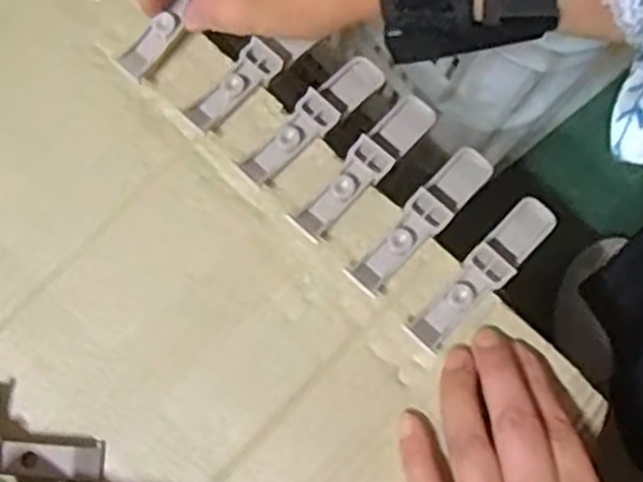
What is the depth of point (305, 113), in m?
0.366
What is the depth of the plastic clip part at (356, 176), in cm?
36.6
